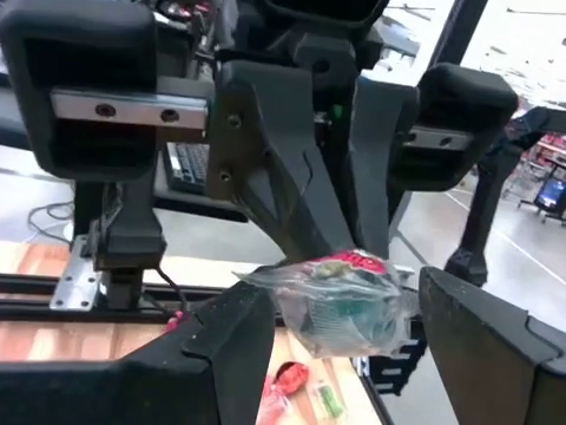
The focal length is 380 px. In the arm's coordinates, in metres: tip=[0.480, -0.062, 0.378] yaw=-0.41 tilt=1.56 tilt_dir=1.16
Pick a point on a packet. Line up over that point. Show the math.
Packet: at (341, 308)
Where the gripper would land: (349, 282)
Offset right in the image ≈ -0.004 m
Offset up in the image ≈ -0.019 m
Image right, in the arm's axes = (cos(yaw), sin(yaw)) = (cos(-0.41), sin(-0.41)) = (0.917, -0.399)
Image up, in the arm's axes = (-sin(yaw), cos(yaw)) = (0.399, 0.917)
Move = offset right × image right + offset up × image up = -0.004 × (0.917, -0.399) + (-0.019) × (0.399, 0.917) = (-0.011, -0.016) m
New position = tip + move = (0.480, -0.062) + (-0.011, -0.016) = (0.469, -0.078) m
Distance to move = √((-0.011)² + (-0.016)²) = 0.019 m
Already lined up (within 0.02 m)? 0.019 < 0.02, so yes
